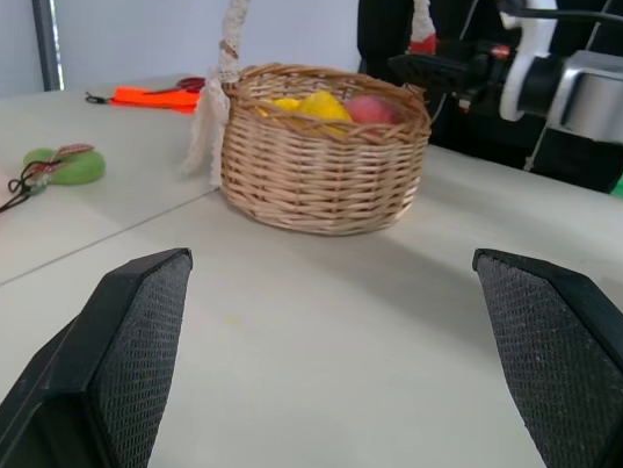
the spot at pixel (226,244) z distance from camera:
355 mm
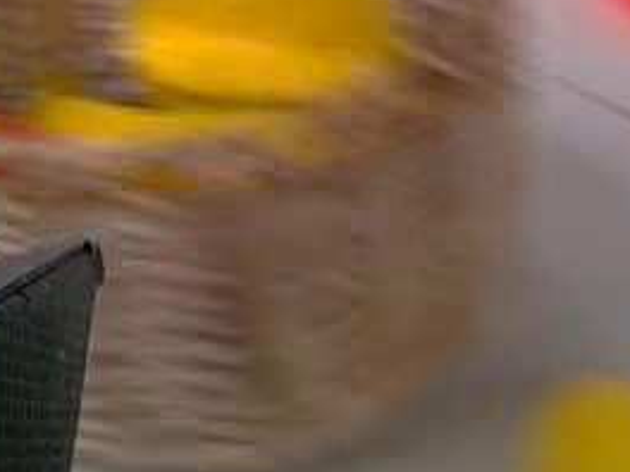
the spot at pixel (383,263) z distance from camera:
195 mm
